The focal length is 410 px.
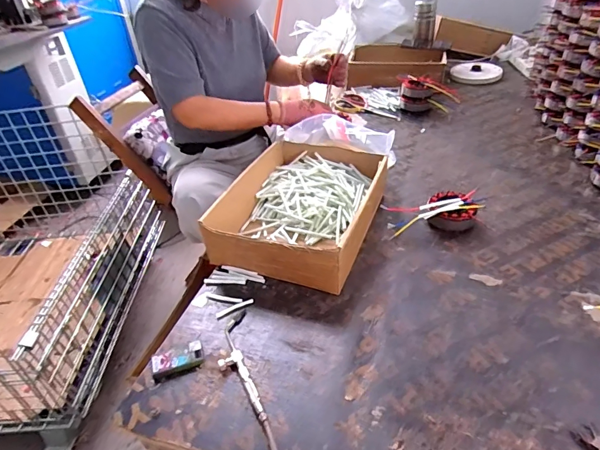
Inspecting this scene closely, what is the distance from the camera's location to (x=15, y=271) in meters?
1.462

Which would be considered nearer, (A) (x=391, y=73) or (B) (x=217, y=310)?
(B) (x=217, y=310)

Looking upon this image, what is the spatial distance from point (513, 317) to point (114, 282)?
106.5cm

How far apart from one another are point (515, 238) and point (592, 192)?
23.7 centimetres

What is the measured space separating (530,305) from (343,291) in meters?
0.268

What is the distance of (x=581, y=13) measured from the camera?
0.878 metres

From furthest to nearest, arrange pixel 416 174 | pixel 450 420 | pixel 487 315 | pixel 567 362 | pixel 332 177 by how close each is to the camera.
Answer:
pixel 416 174 > pixel 332 177 > pixel 487 315 > pixel 567 362 > pixel 450 420

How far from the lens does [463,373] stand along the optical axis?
0.511 meters

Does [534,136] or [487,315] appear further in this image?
[534,136]

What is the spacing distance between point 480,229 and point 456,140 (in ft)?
1.200

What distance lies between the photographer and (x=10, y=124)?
1.288 meters

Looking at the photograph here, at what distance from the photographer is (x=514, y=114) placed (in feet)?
3.674

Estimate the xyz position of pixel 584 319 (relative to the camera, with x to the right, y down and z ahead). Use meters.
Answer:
(0.390, 0.130, 0.561)

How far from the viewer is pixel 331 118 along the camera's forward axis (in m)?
0.863

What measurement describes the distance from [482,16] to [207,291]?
1.780 metres

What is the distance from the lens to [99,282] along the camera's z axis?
114.8 centimetres

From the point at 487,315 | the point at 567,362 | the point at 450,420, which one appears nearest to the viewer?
the point at 450,420

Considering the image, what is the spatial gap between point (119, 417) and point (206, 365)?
117mm

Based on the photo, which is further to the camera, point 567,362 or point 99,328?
point 99,328

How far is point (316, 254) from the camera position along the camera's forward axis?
0.588 metres

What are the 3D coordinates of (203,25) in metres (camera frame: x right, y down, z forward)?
(-0.230, -0.476, 0.974)

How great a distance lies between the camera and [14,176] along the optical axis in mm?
1412

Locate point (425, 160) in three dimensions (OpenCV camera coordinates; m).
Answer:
(0.291, -0.149, 0.944)
